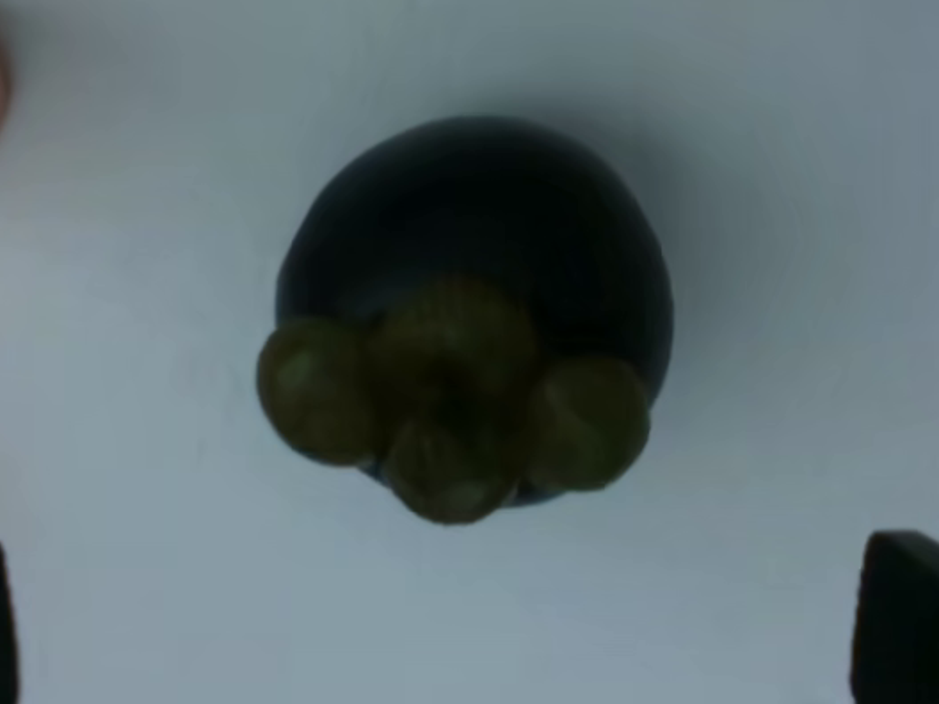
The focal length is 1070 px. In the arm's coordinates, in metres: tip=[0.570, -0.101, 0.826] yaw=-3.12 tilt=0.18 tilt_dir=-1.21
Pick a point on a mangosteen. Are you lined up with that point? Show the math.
Mangosteen: pixel (470, 315)
Spot straight below the gripper: (449, 495)
Error right in the picture ≈ 0.003 m
Error up in the picture ≈ 0.024 m
Picture right, in the arm's axes = (cos(yaw), sin(yaw)) = (cos(-3.12), sin(-3.12)) = (-1.000, -0.022)
Picture up, in the arm's axes = (-sin(yaw), cos(yaw)) = (0.022, -1.000)
Move = error right · picture right + error up · picture up = 0.003 · (-1.000, -0.022) + 0.024 · (0.022, -1.000) = (-0.002, -0.024) m
Goal = tip + move = (0.570, -0.101) + (-0.002, -0.024) = (0.568, -0.125) m
Distance to move = √((-0.002)² + (-0.024)²) = 0.024 m
Lined up (within 0.02 m)? 0.024 ≥ 0.02, so no
